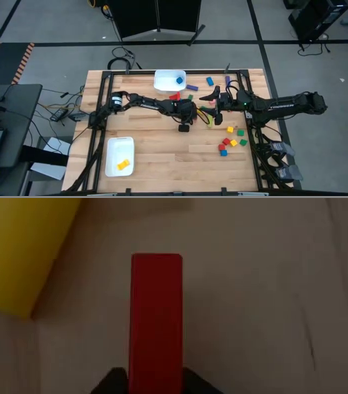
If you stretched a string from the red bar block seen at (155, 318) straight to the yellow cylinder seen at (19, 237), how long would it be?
5.7 centimeters

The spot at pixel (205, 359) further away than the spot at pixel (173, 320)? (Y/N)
Y

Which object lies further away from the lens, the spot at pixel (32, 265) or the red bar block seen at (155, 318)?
the spot at pixel (32, 265)

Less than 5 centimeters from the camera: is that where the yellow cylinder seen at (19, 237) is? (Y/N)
N

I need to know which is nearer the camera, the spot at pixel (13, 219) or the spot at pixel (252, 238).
the spot at pixel (13, 219)

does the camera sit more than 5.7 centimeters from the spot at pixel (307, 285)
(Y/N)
Y

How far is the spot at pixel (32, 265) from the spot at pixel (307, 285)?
9.5 centimeters

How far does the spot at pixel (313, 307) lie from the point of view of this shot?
11.7 centimeters

